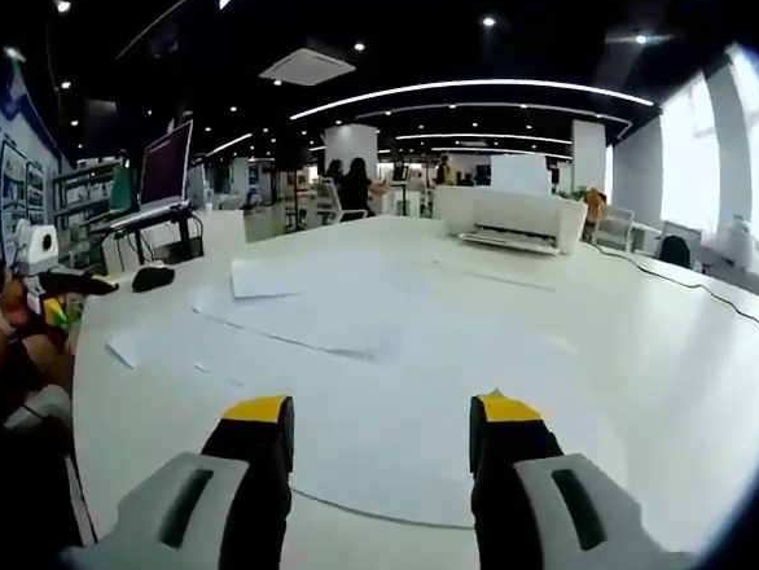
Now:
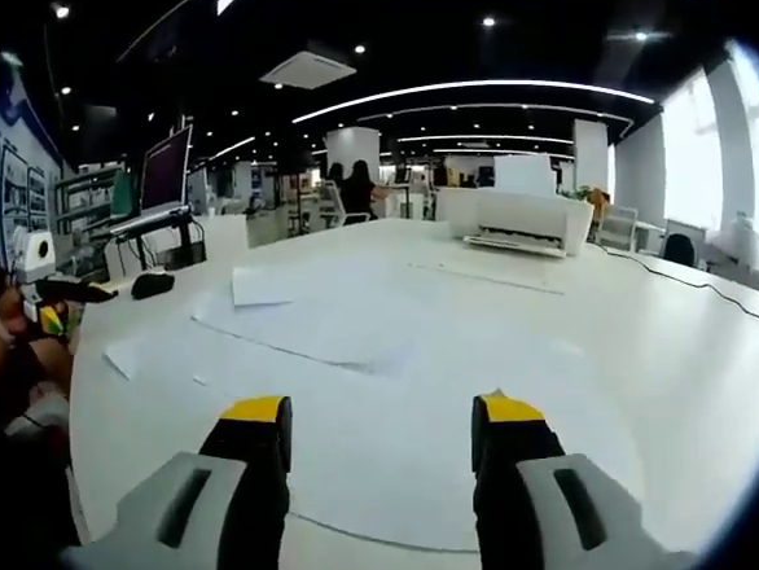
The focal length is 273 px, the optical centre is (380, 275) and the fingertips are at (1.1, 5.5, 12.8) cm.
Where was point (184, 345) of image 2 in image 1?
[186, 335]
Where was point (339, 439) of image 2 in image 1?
[338, 423]
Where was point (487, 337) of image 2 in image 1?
[480, 331]
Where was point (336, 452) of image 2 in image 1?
[334, 435]
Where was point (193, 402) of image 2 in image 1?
[195, 389]
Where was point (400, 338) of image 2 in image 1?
[395, 330]
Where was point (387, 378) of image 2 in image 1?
[384, 367]
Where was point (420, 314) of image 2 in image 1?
[415, 307]
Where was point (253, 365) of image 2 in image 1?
[253, 354]
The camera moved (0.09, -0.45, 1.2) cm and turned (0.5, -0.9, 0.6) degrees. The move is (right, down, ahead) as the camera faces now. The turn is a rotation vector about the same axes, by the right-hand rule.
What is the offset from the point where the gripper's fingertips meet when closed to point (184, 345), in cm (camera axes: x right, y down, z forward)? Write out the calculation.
In image 1: (186, 335)
Lens distortion: too large to triangulate
Depth: about 24.5 cm
Right of the camera: about -22.4 cm
Down from the camera: about 8.0 cm
From the fingertips = (right, down, depth) - fingertips = (-22.4, 8.0, 24.5) - (1.1, 5.5, 12.8) = (-23.5, 2.5, 11.7) cm
Between the fingers? no
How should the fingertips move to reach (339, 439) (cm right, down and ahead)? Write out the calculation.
In image 1: (338, 423)
Lens distortion: too large to triangulate
Depth: about 15.3 cm
Right of the camera: about -2.6 cm
Down from the camera: about 10.7 cm
From the fingertips = (right, down, depth) - fingertips = (-2.6, 10.7, 15.3) - (1.1, 5.5, 12.8) = (-3.7, 5.2, 2.5) cm
Between the fingers? no
